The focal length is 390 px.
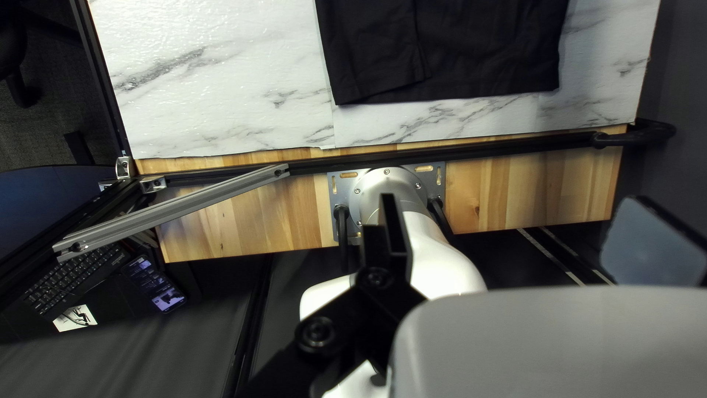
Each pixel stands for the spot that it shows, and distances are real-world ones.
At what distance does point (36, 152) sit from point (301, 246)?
56.15 inches

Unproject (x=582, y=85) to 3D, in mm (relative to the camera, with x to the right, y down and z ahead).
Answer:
(354, -170, 570)

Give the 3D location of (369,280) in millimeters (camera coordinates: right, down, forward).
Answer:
(7, 21, 105)

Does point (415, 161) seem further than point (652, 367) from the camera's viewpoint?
Yes

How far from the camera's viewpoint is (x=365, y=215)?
55.5cm

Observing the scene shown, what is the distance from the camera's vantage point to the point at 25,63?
1.38 metres

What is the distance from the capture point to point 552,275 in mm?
916

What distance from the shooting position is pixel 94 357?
0.92 m

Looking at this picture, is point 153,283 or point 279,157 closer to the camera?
point 279,157

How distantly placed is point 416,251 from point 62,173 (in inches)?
30.35

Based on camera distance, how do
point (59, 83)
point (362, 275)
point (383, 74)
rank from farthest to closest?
point (59, 83)
point (383, 74)
point (362, 275)

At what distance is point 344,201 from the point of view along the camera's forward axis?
625mm

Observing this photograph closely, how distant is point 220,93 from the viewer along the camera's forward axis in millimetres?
556

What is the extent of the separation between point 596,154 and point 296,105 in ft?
1.57

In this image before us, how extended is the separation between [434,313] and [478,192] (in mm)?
598

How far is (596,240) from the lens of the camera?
0.84 meters

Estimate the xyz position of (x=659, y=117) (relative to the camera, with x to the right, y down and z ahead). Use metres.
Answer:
(0.501, -0.132, 0.612)

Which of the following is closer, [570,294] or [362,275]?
[570,294]

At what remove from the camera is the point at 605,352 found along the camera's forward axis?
0.07 meters

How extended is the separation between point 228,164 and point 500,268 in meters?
0.70

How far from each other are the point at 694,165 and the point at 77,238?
2.696 ft

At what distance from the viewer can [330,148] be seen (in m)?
0.59

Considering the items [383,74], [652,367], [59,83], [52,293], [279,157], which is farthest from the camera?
[59,83]
